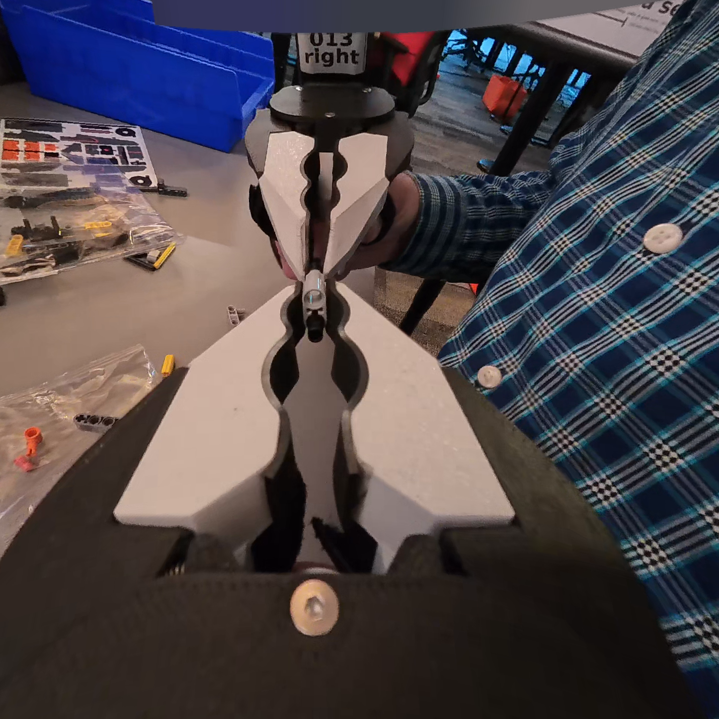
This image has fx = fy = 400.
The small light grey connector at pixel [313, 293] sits 13 centimeters from the camera.
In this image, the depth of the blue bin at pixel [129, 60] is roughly 42 centimeters.
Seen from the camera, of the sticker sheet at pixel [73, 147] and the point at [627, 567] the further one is the sticker sheet at pixel [73, 147].
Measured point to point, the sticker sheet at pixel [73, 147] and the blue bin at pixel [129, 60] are 12 centimeters apart.
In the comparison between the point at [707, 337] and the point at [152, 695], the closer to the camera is the point at [152, 695].
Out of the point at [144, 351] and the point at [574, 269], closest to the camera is the point at [574, 269].
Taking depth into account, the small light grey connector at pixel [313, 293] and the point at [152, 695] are 10 centimeters apart.
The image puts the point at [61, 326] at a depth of 27 centimeters.
